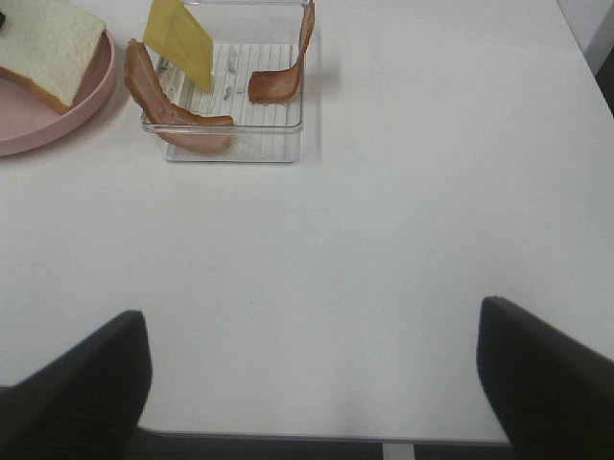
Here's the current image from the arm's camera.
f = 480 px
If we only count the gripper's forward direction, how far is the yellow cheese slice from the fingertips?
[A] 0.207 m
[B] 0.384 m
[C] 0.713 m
[B] 0.384 m
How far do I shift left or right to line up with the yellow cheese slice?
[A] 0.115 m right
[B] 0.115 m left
[B] 0.115 m left
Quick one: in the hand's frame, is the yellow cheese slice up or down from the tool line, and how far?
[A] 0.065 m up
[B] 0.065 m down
[A] 0.065 m up
